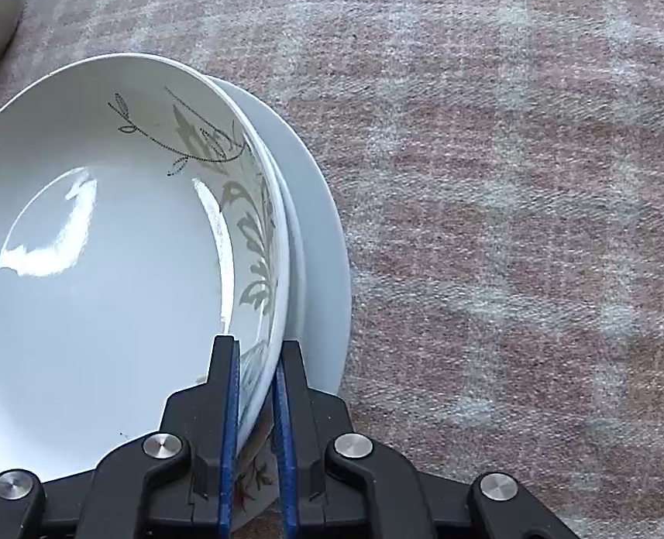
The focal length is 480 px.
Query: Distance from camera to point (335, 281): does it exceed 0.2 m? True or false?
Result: false
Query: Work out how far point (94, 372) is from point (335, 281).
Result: approx 0.096 m
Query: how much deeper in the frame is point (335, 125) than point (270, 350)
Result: 0.075 m farther.
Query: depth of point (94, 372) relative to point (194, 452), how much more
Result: Point (94, 372) is 0.082 m farther back.
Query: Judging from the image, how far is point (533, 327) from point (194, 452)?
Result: Around 0.122 m.
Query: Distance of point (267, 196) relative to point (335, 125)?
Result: They're about 0.071 m apart.
